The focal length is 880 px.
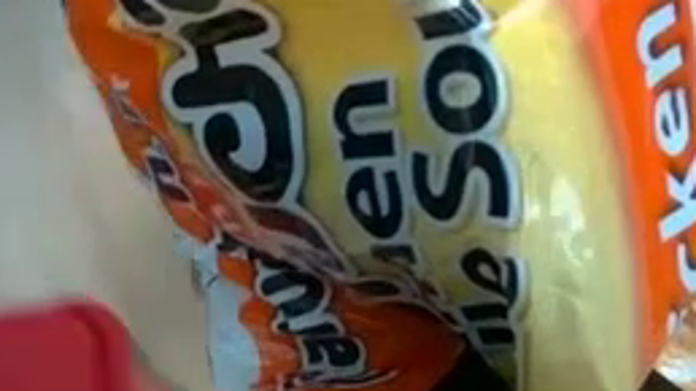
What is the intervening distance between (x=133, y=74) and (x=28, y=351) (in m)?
0.09

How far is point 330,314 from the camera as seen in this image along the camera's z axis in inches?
3.81

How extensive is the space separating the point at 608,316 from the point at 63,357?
0.11 m

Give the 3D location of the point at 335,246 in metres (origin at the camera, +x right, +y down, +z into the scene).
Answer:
(-0.001, 0.005, 0.084)

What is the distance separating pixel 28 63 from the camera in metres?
0.28

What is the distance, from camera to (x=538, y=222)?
2.93 inches

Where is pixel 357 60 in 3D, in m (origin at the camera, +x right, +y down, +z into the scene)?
(0.001, -0.012, 0.077)

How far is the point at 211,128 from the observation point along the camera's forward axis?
0.276 ft

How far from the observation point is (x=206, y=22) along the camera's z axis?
8.1 centimetres

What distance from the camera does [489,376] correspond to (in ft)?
0.29

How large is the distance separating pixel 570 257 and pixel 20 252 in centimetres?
21.6

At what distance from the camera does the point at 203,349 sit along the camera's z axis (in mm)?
249

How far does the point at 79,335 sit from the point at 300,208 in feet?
0.31

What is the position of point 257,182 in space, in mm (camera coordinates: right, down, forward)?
(-8, -1, 84)

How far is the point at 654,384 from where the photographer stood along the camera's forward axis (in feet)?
0.28

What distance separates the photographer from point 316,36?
7.8 centimetres

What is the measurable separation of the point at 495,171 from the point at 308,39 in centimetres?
2.0
